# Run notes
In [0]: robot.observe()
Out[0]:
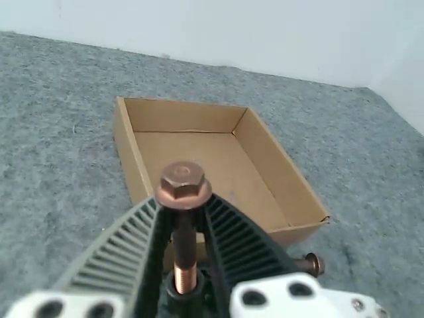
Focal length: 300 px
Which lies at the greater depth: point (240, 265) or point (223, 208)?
point (223, 208)
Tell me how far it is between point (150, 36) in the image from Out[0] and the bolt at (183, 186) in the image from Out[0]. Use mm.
413mm
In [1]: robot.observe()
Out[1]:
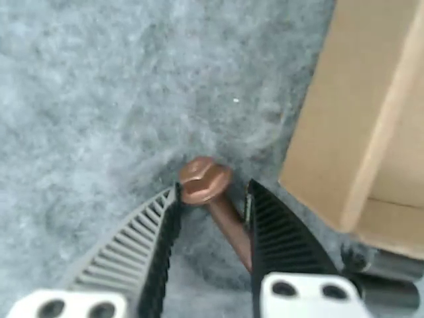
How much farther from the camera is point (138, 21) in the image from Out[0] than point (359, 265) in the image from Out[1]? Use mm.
300mm
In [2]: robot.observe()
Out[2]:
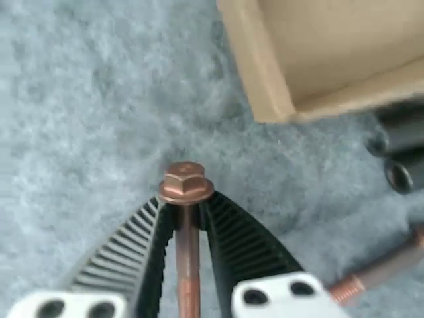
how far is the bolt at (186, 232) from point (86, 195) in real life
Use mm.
56mm
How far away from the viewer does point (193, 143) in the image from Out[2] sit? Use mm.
138mm
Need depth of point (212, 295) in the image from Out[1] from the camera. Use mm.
142mm
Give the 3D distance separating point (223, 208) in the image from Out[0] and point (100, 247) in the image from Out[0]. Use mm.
43mm
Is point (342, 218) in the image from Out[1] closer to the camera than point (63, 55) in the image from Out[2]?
yes
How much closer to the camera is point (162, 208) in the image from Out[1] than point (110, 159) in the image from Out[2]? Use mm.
30mm
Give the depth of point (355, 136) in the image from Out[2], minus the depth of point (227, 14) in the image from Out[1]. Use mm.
28mm
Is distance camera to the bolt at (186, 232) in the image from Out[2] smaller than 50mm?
no
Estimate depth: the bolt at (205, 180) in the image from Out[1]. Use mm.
112mm
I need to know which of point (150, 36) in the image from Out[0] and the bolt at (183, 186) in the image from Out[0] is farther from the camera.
point (150, 36) in the image from Out[0]
